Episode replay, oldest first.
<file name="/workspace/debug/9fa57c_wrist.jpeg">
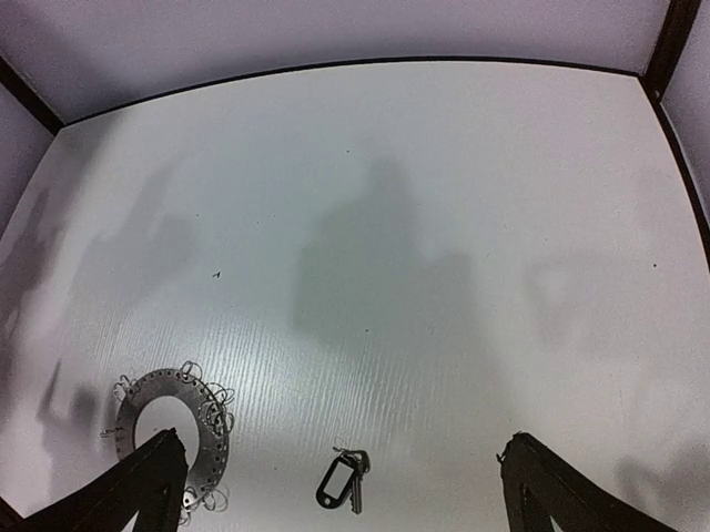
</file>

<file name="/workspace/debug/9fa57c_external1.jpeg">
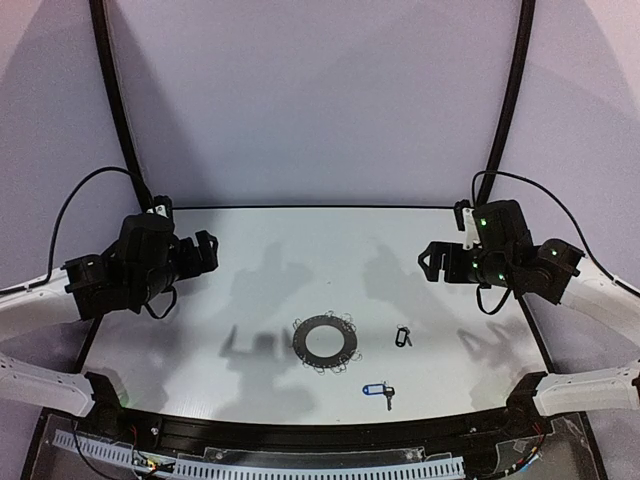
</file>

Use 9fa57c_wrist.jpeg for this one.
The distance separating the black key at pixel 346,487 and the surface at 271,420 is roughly 85 mm.
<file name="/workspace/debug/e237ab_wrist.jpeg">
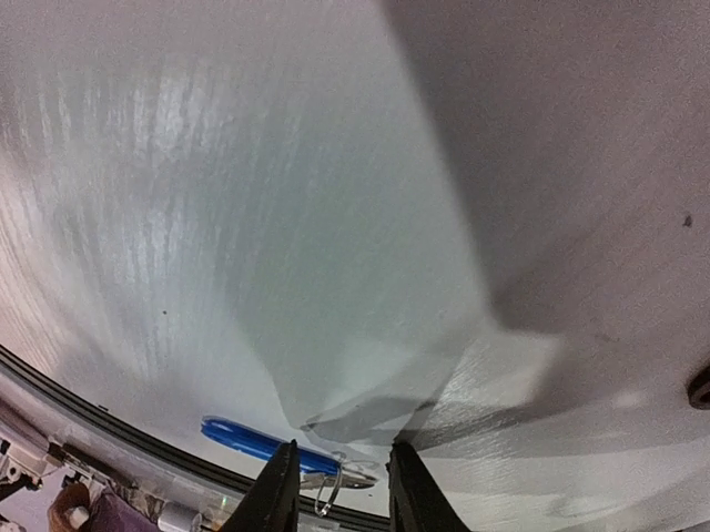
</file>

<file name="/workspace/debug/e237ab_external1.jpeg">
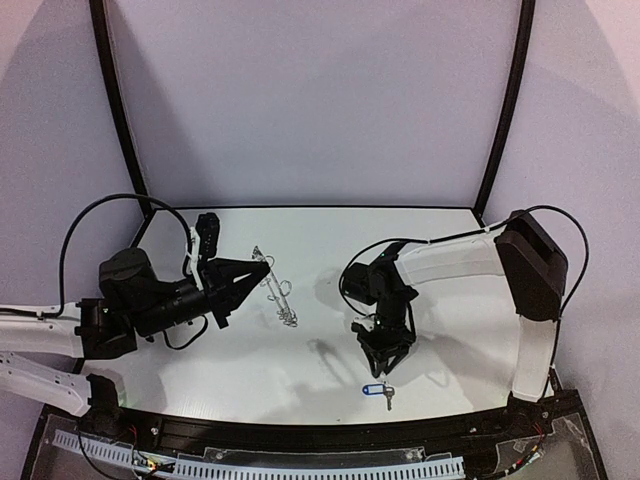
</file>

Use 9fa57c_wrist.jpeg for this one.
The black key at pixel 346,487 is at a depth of 262 mm.
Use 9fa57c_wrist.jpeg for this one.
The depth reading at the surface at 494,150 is 369 mm.
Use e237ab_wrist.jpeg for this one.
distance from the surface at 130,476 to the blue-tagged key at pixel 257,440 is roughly 431 mm
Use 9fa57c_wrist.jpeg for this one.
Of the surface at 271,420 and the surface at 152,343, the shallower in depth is the surface at 271,420.
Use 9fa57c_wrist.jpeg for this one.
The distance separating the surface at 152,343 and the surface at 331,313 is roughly 197 mm.
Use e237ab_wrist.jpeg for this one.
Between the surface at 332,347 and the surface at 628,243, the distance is 46 mm.
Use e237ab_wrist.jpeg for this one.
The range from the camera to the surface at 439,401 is 68 mm.
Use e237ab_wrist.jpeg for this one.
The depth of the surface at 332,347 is 61 mm.
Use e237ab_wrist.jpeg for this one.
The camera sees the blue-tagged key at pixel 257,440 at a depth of 104 mm.
